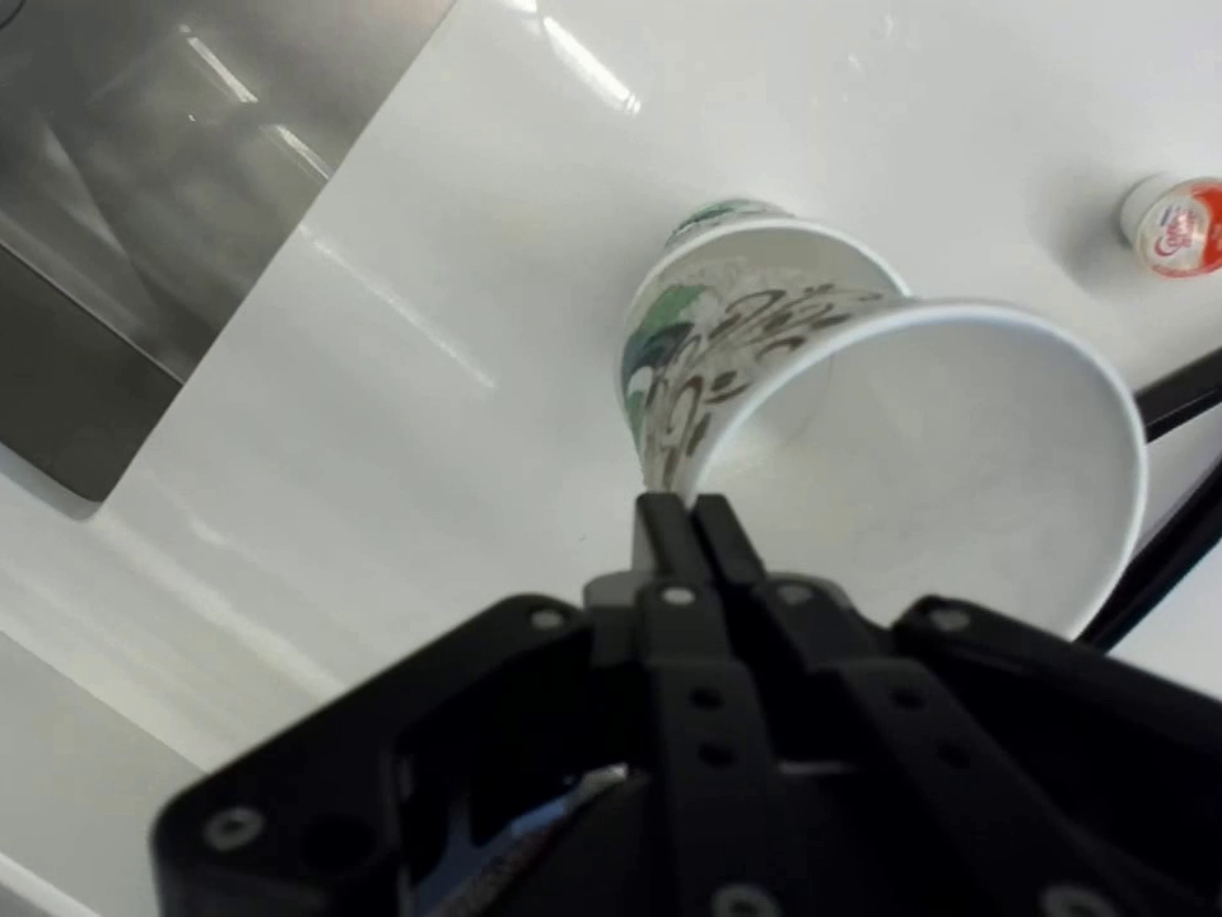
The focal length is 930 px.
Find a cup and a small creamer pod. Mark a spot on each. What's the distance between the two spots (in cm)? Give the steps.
Cup: pixel (934, 460), depth ≈ 23.3 cm
Small creamer pod: pixel (1190, 226), depth ≈ 31.9 cm
Gap in the image plane ≈ 15.0 cm
Depth gap = 31.9 - 23.3 = 8.6 cm
Total distance = sqrt(gap in the image plane^2 + depth gap^2) = sqrt(15.0^2 + 8.6^2) = 17.3 cm
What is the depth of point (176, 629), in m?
0.498
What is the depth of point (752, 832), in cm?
7.6
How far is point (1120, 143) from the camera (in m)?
0.337
